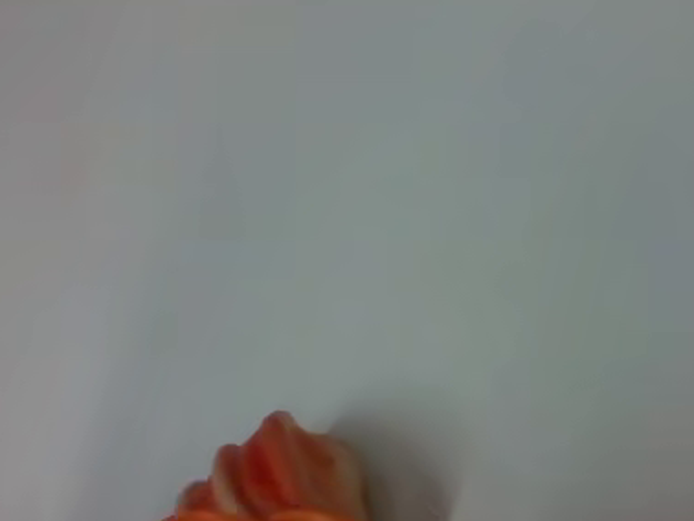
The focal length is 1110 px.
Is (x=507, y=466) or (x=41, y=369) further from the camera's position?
(x=41, y=369)

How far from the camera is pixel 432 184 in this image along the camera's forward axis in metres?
0.354

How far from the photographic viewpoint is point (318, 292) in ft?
1.216

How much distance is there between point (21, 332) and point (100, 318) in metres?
0.051

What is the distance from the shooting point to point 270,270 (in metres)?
0.390

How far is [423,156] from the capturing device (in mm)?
361

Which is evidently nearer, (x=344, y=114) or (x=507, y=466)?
(x=507, y=466)

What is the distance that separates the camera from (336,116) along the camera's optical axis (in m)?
0.394

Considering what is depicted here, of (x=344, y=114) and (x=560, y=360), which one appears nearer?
(x=560, y=360)

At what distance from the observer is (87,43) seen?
0.518 meters

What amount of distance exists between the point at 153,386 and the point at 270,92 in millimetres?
117

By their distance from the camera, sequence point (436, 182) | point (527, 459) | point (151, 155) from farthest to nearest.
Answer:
point (151, 155)
point (436, 182)
point (527, 459)

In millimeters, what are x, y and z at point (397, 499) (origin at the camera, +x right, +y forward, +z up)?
(15, 321, -70)

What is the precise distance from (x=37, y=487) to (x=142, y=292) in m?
0.085

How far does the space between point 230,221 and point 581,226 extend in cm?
14.9

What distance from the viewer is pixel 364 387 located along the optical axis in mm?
343

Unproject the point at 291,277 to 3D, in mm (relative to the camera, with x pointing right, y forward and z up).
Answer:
(-19, 382, -6)

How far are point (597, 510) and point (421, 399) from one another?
0.069 metres

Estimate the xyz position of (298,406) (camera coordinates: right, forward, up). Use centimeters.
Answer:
(-1.6, 35.9, -4.7)

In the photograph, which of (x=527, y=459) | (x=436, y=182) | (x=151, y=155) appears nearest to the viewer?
(x=527, y=459)

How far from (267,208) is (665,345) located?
0.169m

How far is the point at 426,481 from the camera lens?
1.036 ft

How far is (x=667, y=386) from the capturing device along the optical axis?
0.907ft
